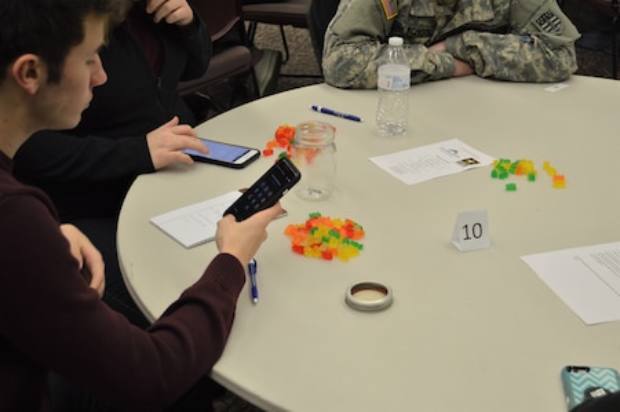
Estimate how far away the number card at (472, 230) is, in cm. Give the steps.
Endpoints: (470, 211), (470, 251)
True size ≈ 7.3 cm
Size in the image = 251 − 211 = 40 px
Focal length ≈ 680 px
Depth = focal length × true size / size in the image = 680 × 7.3 / 40 = 124.1 cm
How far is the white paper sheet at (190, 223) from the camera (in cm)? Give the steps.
Endpoints: (151, 223), (242, 193)
True size ≈ 19.0 cm
Size in the image = √((242 − 151)² + (223 − 193)²) = 96 px
Depth = focal length × true size / size in the image = 680 × 19.0 / 96 = 134.6 cm
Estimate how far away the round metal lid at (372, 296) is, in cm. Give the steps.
Endpoints: (344, 296), (393, 296)
True size ≈ 8.0 cm
Size in the image = 393 − 344 = 49 px
Depth = focal length × true size / size in the image = 680 × 8.0 / 49 = 111.0 cm
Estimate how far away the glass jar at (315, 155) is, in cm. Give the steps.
Endpoints: (312, 120), (312, 200)
True size ≈ 18.0 cm
Size in the image = 200 − 120 = 80 px
Depth = focal length × true size / size in the image = 680 × 18.0 / 80 = 153.0 cm
